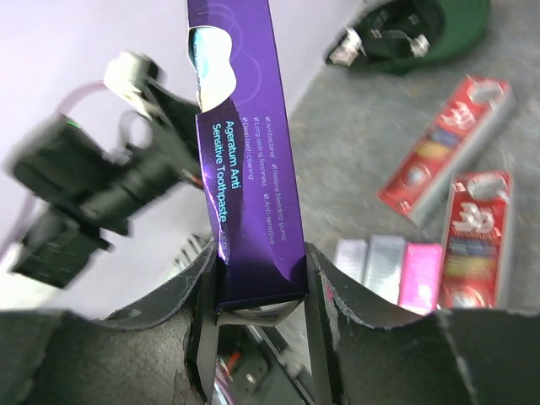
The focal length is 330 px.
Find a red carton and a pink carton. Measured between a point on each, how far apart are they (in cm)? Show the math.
Red carton: pixel (477, 245), depth ≈ 34.0 cm
Pink carton: pixel (420, 274), depth ≈ 37.2 cm
Offset across the image ≈ 5.8 cm
Depth offset = 37.2 − 34.0 = 3.2 cm
Distance = √(offset across the image² + depth offset²) = √(5.8² + 3.2²) = 6.6 cm
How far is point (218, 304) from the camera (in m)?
0.12
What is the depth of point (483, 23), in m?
0.44
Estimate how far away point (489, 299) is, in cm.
31.3
